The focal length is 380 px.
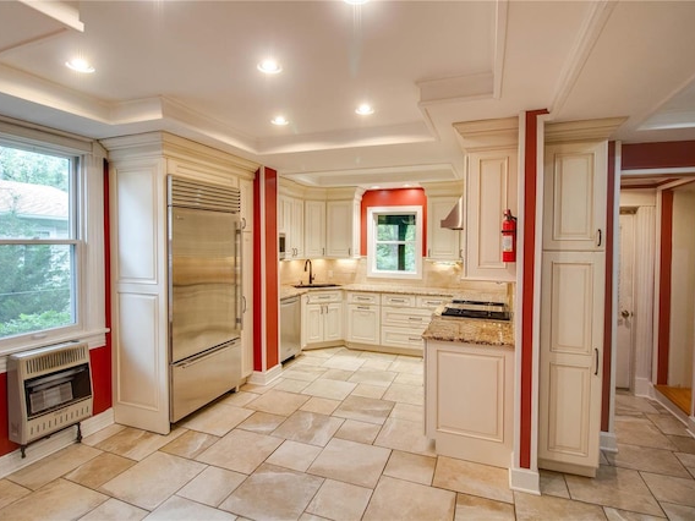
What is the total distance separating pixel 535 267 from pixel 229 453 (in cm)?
260

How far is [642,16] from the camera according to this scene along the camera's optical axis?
1.40m

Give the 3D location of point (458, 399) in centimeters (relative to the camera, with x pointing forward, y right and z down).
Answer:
(289, 83, 105)

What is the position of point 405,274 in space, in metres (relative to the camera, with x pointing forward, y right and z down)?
(6.09, 0.92, 0.22)

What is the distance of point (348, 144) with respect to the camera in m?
3.40

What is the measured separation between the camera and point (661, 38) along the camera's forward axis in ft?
5.08

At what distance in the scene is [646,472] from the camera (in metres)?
2.77

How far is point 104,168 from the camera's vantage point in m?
3.22

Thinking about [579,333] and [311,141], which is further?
[311,141]

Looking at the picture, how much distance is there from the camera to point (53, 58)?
2053 mm

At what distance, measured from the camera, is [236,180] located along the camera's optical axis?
156 inches

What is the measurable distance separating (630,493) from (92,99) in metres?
4.50

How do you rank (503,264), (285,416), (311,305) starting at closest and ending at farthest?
(503,264), (285,416), (311,305)

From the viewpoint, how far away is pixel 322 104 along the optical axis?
279cm

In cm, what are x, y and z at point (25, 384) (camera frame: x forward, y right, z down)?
(256, -225, 86)

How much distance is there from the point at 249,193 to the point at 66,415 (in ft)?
8.42

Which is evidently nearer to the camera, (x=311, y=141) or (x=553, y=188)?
(x=553, y=188)

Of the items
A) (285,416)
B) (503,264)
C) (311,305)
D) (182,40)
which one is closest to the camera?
(182,40)

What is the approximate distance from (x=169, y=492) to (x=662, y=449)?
3.70 m

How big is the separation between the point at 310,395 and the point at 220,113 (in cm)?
287

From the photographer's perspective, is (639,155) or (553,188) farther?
(639,155)

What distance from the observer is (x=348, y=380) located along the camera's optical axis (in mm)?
4487

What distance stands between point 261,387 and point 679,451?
3748 millimetres
